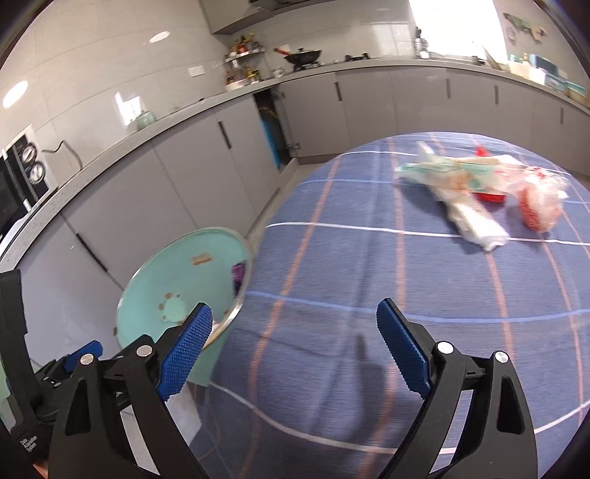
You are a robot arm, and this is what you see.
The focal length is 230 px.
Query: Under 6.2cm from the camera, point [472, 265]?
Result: No
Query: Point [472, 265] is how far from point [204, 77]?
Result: About 208.1cm, straight-line.
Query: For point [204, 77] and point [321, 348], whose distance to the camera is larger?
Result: Point [204, 77] is the farther one.
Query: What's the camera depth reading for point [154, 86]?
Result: 103.9cm or so.
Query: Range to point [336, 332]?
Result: Roughly 14.1cm from the viewpoint.
